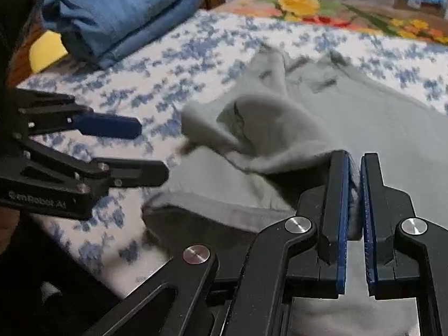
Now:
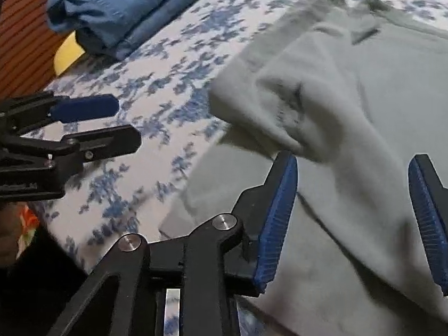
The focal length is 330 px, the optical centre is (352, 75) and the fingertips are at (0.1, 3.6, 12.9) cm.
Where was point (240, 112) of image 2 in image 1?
[213, 135]
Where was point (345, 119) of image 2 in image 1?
[300, 154]
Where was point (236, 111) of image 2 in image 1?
[210, 134]
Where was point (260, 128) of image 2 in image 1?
[229, 152]
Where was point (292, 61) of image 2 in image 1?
[260, 98]
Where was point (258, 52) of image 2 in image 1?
[232, 86]
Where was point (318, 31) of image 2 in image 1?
[286, 76]
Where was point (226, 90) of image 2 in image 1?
[203, 115]
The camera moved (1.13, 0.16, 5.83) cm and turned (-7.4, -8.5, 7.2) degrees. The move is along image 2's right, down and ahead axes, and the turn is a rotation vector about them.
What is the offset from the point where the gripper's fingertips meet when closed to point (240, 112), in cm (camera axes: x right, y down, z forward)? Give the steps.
Same point in image 1: (213, 135)
Lens distortion: too large to triangulate
Estimated depth ≈ 19.9 cm
Right of the camera ≈ -7.1 cm
Down from the camera ≈ 2.3 cm
From the fingertips = (right, down, depth) - fingertips = (-7.1, 2.3, 19.9) - (0.1, 3.6, 12.9) = (-7.2, -1.3, 7.0) cm
Would closing now pinch that exact spot? no
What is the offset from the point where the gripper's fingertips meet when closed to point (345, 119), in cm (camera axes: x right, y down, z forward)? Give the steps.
Same point in image 1: (300, 154)
Lens distortion: too large to triangulate
Estimated depth ≈ 17.7 cm
Right of the camera = (x - centre x) · depth / focal length = (345 - 352) · 17.7 / 330 = -0.4 cm
Down from the camera = (y - centre y) · depth / focal length = (119 - 75) · 17.7 / 330 = 2.4 cm
From the fingertips = (right, down, depth) - fingertips = (-0.4, 2.4, 17.7) - (0.1, 3.6, 12.9) = (-0.5, -1.2, 4.8) cm
Would closing now pinch that exact spot? no
